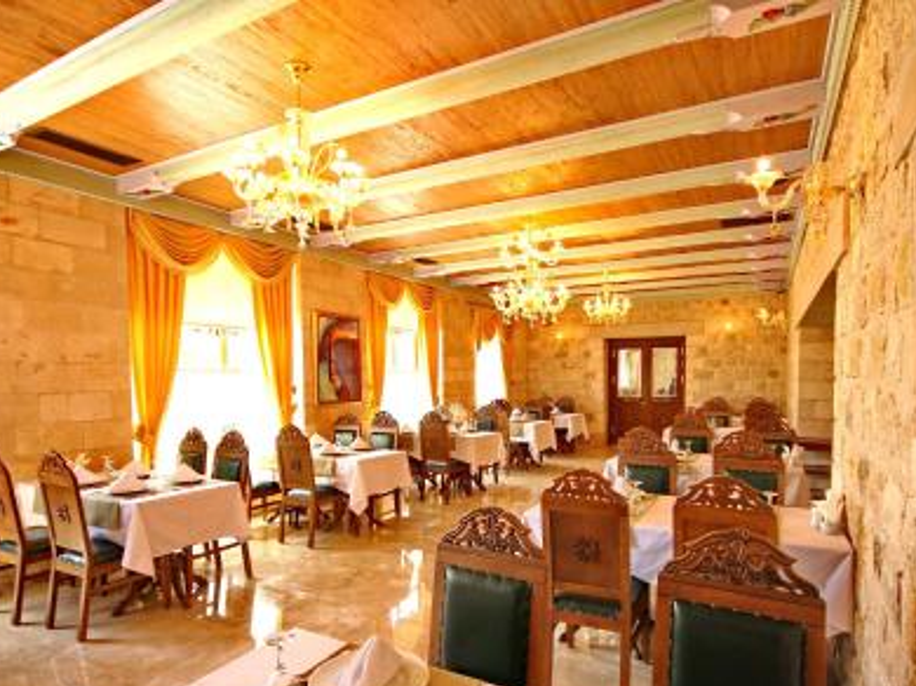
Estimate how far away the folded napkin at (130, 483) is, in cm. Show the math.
Endpoints: (107, 487), (147, 483)
True span ≈ 25.7 cm
Apparent span = sqrt((147 - 107)^2 + (487 - 483)^2) = 40 px
Focal length ≈ 550 px
Depth = focal length * true span / apparent span = 550 * 25.7 / 40 = 353.4 cm
